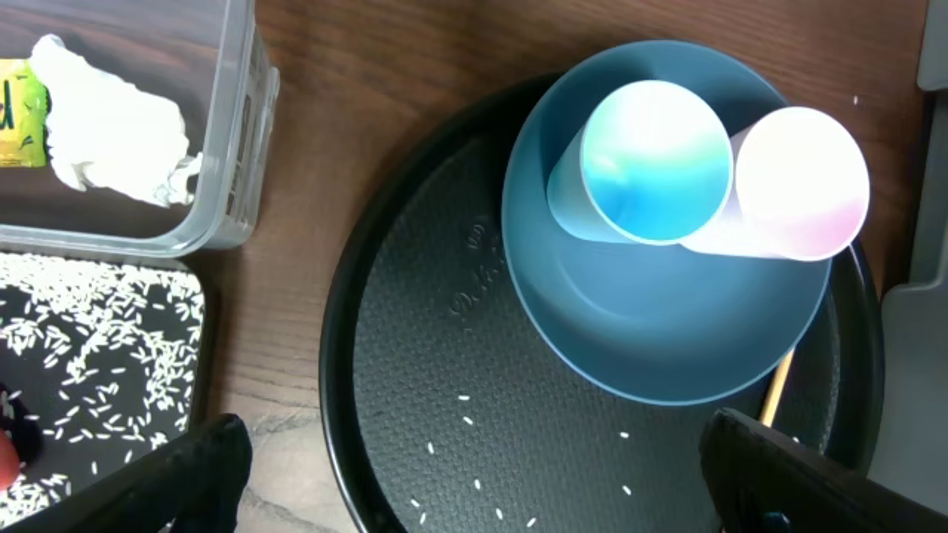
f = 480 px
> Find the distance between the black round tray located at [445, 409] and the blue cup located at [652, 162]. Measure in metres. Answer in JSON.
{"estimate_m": 0.182}
